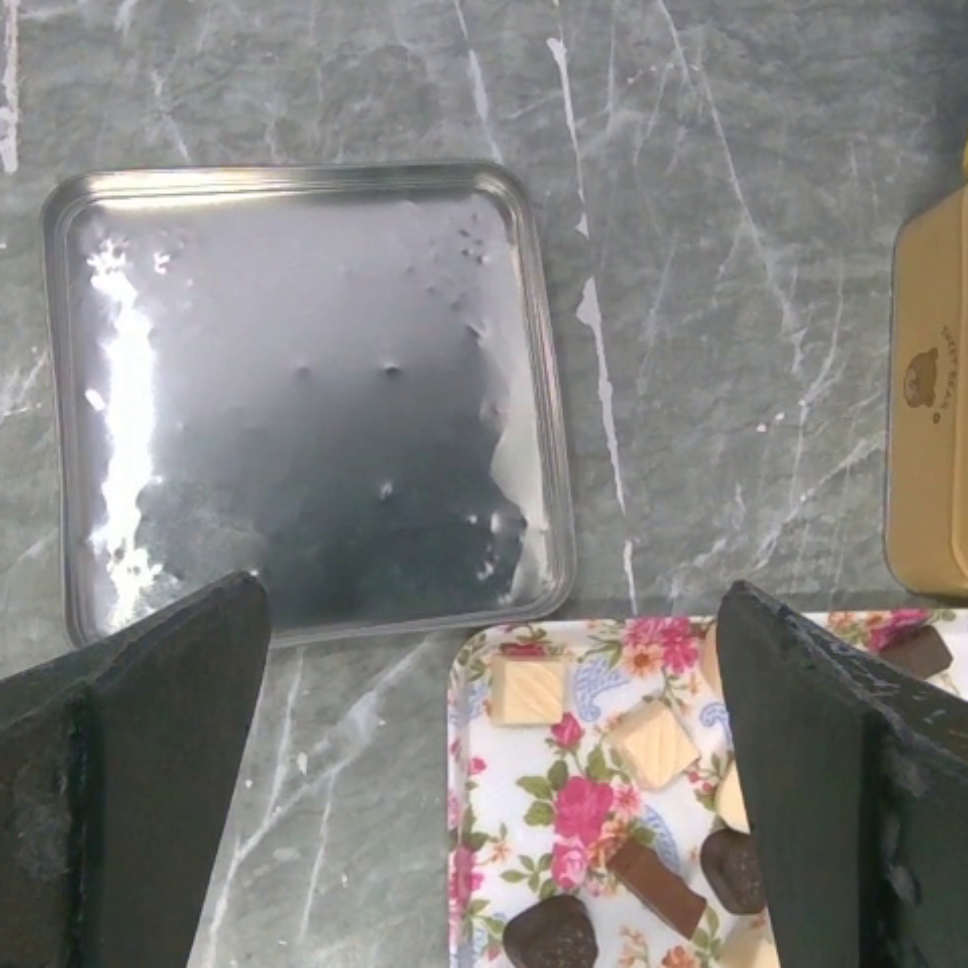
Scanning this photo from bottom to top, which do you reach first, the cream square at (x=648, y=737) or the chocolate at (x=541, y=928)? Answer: the chocolate
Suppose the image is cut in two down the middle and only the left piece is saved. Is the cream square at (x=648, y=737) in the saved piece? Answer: no
